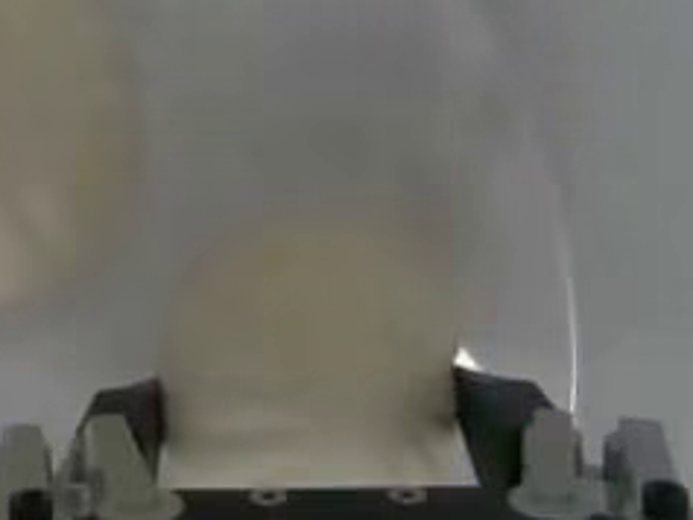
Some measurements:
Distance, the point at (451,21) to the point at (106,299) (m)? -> 0.109m
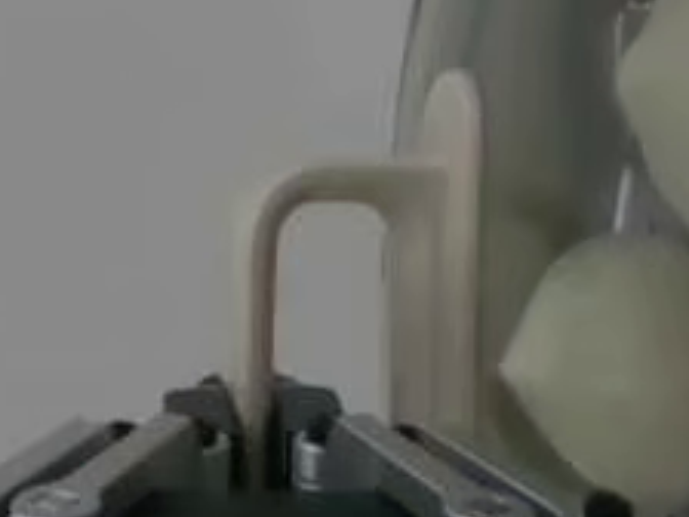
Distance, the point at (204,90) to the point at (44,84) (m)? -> 0.080m
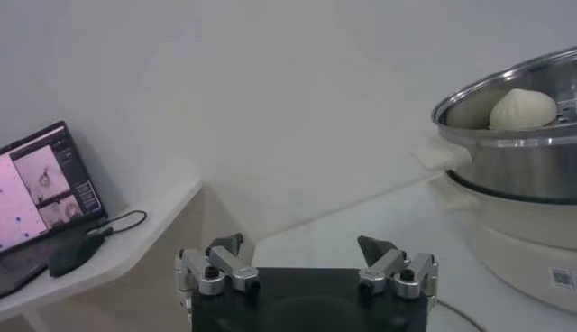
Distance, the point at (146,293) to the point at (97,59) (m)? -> 0.632m
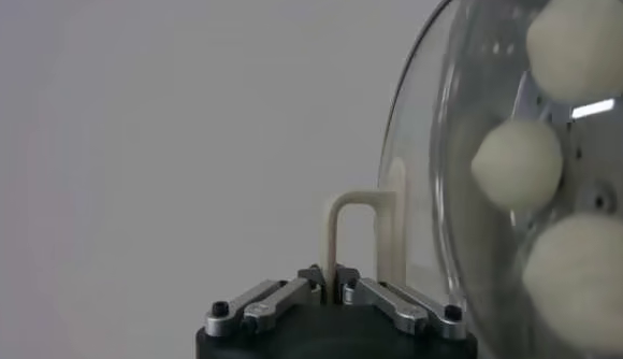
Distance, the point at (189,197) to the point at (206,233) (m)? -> 0.057m
